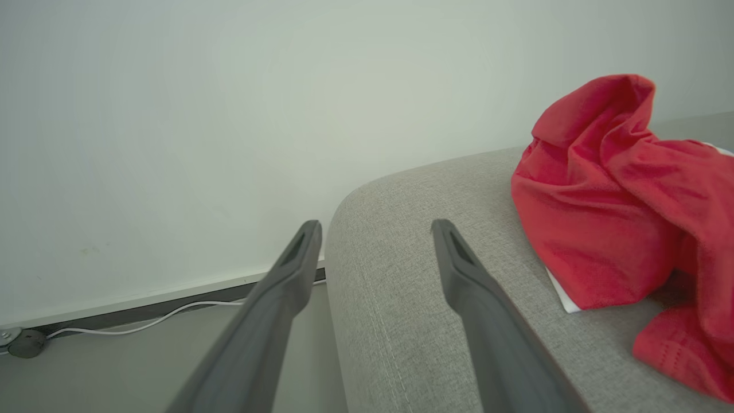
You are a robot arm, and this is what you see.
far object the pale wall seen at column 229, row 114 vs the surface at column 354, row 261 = the pale wall seen at column 229, row 114
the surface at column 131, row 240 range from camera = 52 centimetres
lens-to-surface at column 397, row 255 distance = 26 centimetres
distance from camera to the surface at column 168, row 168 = 46 centimetres
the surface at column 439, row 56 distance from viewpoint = 41 centimetres
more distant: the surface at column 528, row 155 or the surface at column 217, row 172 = the surface at column 217, row 172
